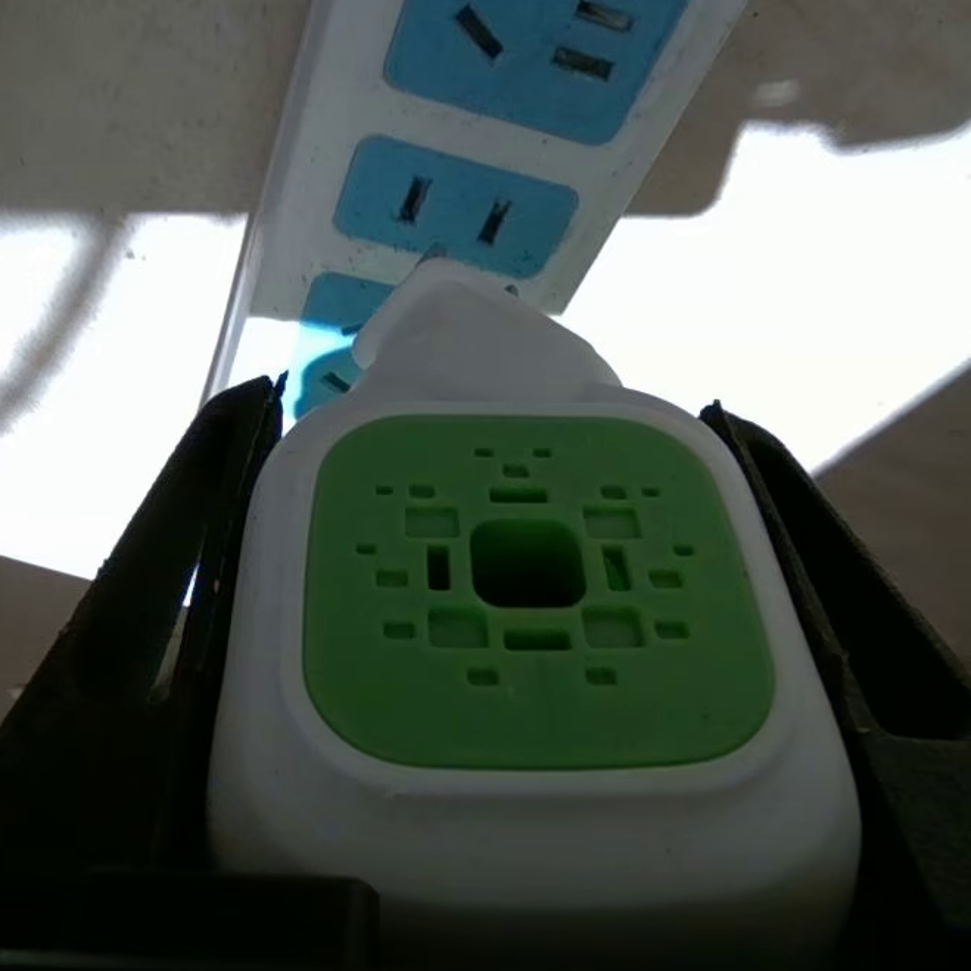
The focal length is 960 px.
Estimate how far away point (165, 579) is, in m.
0.090
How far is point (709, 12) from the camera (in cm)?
13.8
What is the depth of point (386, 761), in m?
0.066
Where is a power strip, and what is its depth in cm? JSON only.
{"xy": [513, 44], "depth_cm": 13.9}
